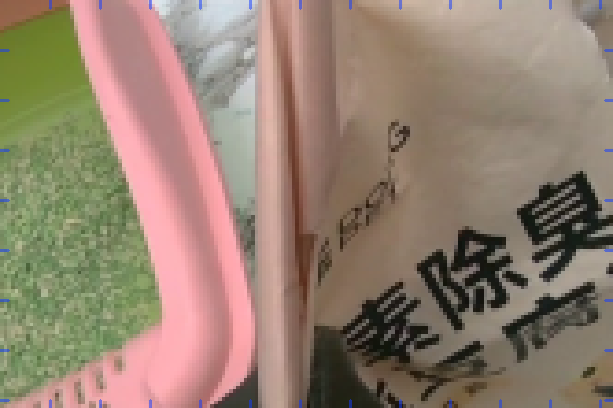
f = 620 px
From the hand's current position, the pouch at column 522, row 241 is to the right.
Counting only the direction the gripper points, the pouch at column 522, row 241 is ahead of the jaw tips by 2.7cm.
